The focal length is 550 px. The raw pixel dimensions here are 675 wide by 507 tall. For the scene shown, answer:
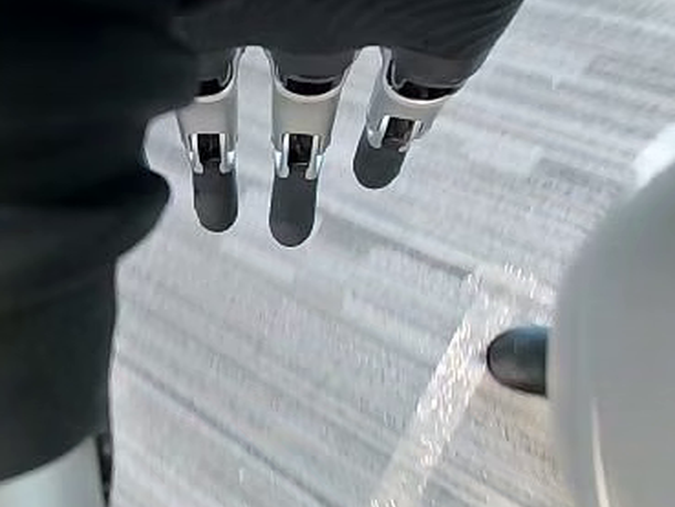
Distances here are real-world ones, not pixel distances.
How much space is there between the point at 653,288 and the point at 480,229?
41.9 cm

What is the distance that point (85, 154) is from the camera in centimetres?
5.2

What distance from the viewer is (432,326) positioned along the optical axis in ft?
1.875

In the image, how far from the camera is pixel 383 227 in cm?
60.0

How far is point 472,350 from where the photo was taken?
0.558 m

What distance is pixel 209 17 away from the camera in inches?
2.51

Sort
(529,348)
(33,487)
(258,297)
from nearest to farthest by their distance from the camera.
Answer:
(33,487)
(529,348)
(258,297)

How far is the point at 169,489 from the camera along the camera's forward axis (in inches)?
24.54

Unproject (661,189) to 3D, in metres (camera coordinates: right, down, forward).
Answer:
(0.089, -0.018, 0.169)

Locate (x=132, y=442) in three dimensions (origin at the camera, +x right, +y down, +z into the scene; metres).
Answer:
(-0.248, 0.230, 0.647)

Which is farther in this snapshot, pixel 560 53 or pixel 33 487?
pixel 560 53

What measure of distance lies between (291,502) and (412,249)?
0.292m

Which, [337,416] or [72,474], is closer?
[72,474]

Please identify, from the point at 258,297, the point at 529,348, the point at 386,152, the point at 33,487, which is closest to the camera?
the point at 33,487

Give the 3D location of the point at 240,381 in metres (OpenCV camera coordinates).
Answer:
(-0.110, 0.145, 0.618)

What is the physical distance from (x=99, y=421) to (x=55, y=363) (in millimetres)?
12

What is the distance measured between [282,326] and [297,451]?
0.431 feet

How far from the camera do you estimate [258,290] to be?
2.066 ft

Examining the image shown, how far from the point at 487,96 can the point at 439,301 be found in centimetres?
21.6

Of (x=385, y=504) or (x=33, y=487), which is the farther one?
(x=385, y=504)

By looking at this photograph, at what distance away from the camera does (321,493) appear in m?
0.576

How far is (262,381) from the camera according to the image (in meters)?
0.611

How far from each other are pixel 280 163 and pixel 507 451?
1.500ft
